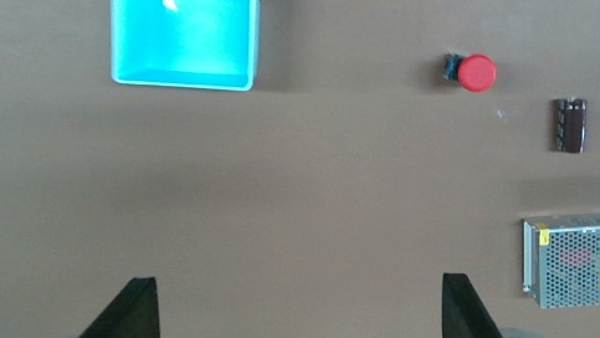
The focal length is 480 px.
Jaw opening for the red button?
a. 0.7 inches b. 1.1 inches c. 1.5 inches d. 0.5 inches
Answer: c.
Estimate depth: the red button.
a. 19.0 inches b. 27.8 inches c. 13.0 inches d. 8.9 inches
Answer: a.
